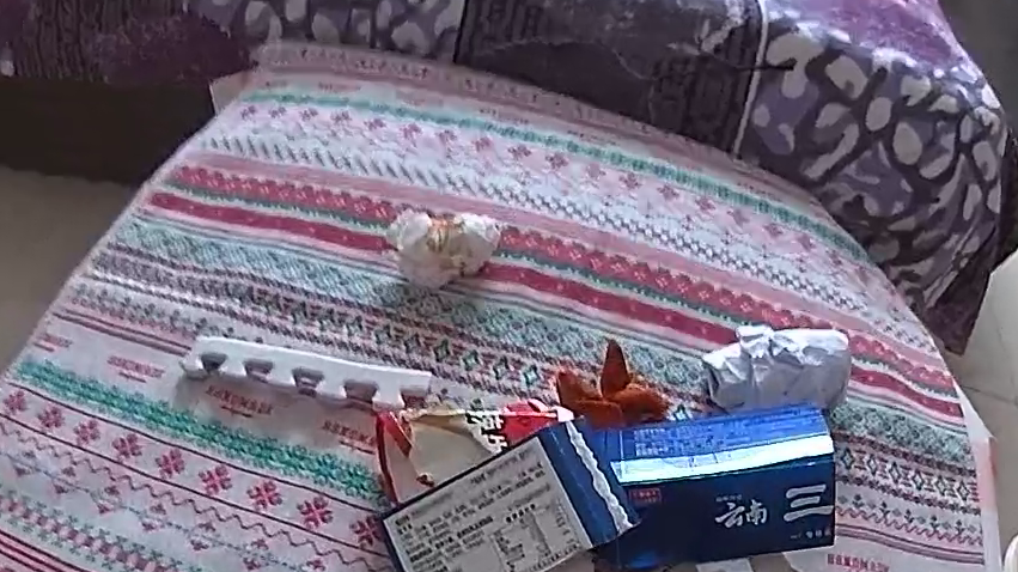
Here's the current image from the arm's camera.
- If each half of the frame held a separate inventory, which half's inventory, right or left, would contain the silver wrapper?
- right
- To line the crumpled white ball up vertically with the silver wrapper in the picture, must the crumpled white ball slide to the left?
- no
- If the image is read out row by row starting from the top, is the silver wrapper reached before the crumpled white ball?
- no
